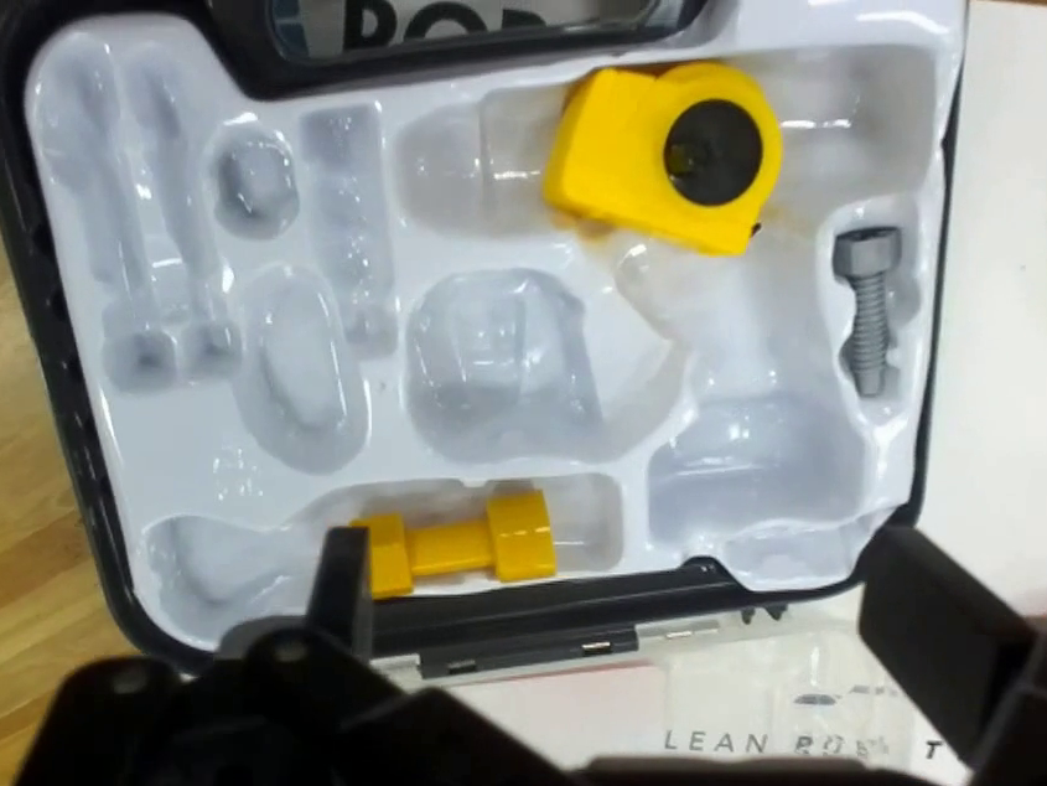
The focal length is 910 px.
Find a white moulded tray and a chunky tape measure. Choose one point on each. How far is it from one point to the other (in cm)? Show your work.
White moulded tray: at (625, 360), depth ≈ 30.6 cm
Chunky tape measure: at (613, 160), depth ≈ 27.1 cm
Difference across the image ≈ 5.7 cm
Depth difference = 30.6 − 27.1 = 3.5 cm
Distance = √(difference across the image² + depth difference²) = √(5.7² + 3.5²) = 6.7 cm
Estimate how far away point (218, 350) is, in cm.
29.3
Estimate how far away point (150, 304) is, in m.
0.28
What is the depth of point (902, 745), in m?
0.41
